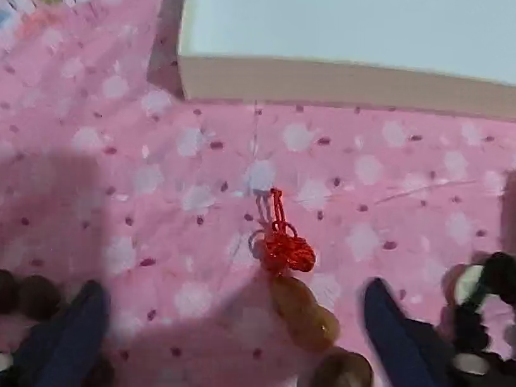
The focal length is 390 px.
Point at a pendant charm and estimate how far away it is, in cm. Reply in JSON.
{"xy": [306, 307], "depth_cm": 14.6}
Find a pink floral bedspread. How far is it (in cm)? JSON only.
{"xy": [31, 136], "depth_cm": 18.8}
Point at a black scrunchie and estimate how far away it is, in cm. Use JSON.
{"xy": [511, 313], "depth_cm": 14.4}
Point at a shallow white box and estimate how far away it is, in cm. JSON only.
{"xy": [360, 98], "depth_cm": 19.2}
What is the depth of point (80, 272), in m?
0.16
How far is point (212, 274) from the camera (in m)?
0.16
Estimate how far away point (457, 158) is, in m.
0.18
